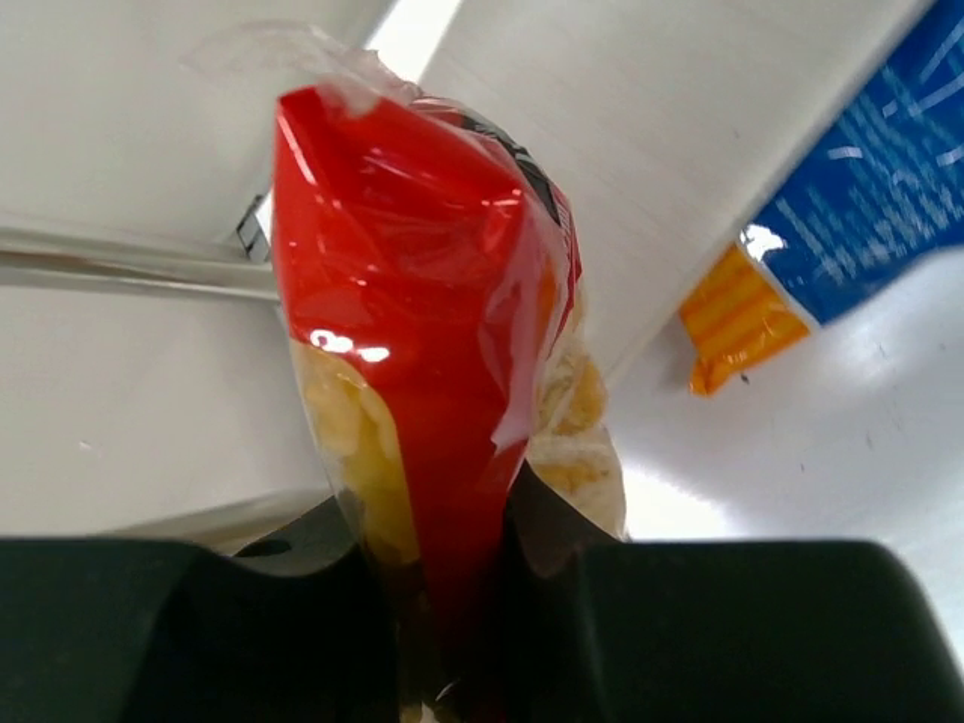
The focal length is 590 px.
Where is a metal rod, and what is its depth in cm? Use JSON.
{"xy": [35, 259], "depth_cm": 24.1}
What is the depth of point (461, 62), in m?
0.32
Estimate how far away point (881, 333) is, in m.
0.27
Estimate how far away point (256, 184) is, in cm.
55.8
